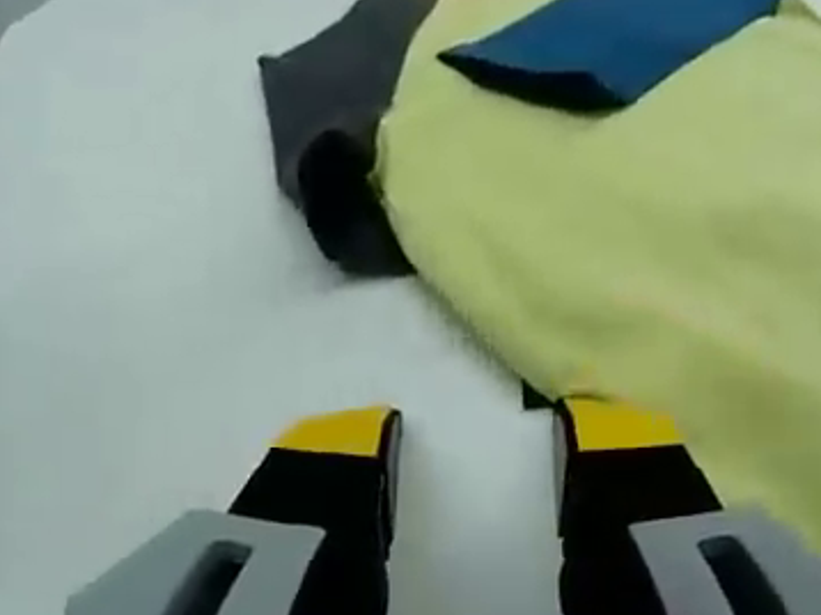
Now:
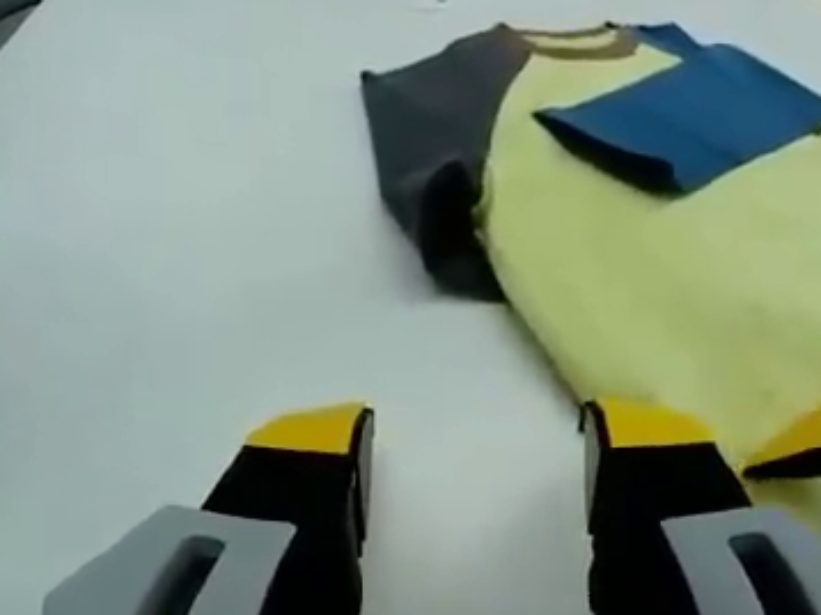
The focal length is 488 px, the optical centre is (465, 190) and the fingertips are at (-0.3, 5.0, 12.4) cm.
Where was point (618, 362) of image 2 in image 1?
[558, 310]
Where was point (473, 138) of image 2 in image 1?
[375, 98]
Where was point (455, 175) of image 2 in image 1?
[334, 143]
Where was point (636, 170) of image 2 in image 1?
[560, 92]
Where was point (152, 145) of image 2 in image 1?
[78, 185]
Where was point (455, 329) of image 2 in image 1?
[367, 313]
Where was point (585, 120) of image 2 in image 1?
[497, 50]
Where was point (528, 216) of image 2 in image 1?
[435, 169]
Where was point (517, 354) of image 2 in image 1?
[435, 328]
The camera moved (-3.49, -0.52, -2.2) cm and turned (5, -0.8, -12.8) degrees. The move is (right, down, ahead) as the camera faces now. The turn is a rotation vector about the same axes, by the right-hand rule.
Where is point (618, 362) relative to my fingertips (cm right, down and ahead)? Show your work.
In image 1: (558, 310)
Lens distortion: too large to triangulate
Depth by eye: about 15.8 cm
Right of the camera: about 5.4 cm
Down from the camera: about 6.0 cm
From the fingertips = (right, down, depth) - fingertips = (5.4, 6.0, 15.8) - (-0.3, 5.0, 12.4) = (5.7, 1.0, 3.4) cm
Would the fingertips close on that exact spot? no
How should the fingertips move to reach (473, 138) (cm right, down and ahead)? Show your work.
In image 1: (375, 98)
Lens distortion: small
Without the rotation = (375, 98) rotated by (-5, 0.8, 12.8) degrees = (401, 125)
Parallax in x = 401 - 473 = -72 px
Pixels from centre = 401 - 465 = -64 px
Depth = (focal length * move right - pixels from centre * move ahead) / parallax = (488 * (-3.49) - (-64) * (-2.2)) / (-72) = (-1703.12 - 140.8) / (-72) = -1843.92 / (-72) = 25.6 cm
Right of the camera = (x - centre x) * depth / focal length = (473 - 465) * 25.6 / 488 = 0.4 cm
Down from the camera = (y - centre y) * depth / focal length = (138 - 190) * 25.6 / 488 = -2.7 cm
From the fingertips = (right, down, depth) - fingertips = (0.4, -2.7, 25.6) - (-0.3, 5.0, 12.4) = (0.7, -7.7, 13.2) cm
Would the fingertips close on that exact spot? no
